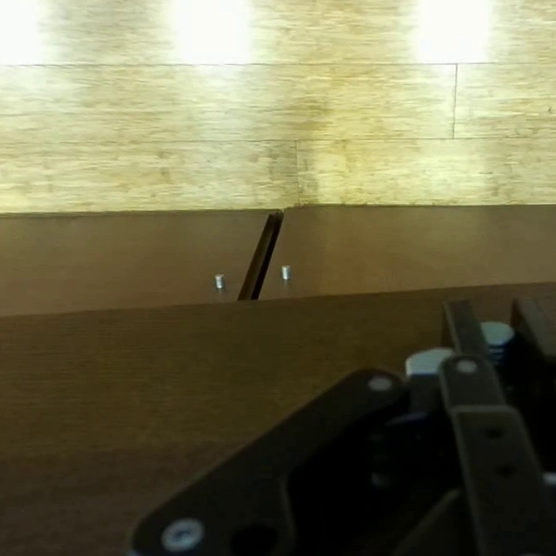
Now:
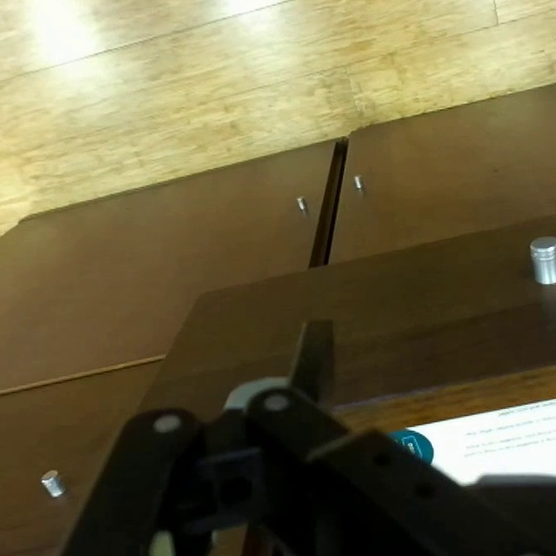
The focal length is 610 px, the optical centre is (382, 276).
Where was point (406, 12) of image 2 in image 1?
[367, 105]
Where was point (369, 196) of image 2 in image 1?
[293, 291]
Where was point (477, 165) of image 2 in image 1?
[411, 282]
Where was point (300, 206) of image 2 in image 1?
[218, 284]
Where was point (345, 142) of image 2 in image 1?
[280, 217]
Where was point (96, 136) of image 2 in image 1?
[6, 149]
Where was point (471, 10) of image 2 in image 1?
[431, 119]
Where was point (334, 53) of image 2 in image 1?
[286, 126]
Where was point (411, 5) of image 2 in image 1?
[374, 99]
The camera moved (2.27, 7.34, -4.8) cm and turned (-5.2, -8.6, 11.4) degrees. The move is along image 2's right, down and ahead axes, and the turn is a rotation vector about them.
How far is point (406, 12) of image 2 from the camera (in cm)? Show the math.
In image 1: (367, 105)
Lens distortion: small
With the camera's turn undone = (367, 105) rotated by (5.2, 8.6, -11.4) degrees = (419, 41)
Disparity in y = 41 - 12 = 29 px
Pixels from centre = 41 - 276 = -235 px
Depth = (focal length × move down - pixels from centre × move ahead) / disparity = (610 × 7.34 - (-235) × (-4.8)) / 29 = (4477.4 - 1128) / 29 = 3349.4 / 29 = 115.5 cm
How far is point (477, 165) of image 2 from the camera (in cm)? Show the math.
In image 1: (411, 282)
Lens distortion: small
With the camera's turn undone = (411, 282) rotated by (5.2, 8.6, -11.4) degrees = (499, 211)
Disparity in y = 211 - 165 = 46 px
Pixels from centre = 211 - 276 = -65 px
Depth = (focal length × move down - pixels from centre × move ahead) / disparity = (610 × 7.34 - (-65) × (-4.8)) / 46 = (4477.4 - 312) / 46 = 4165.4 / 46 = 90.6 cm
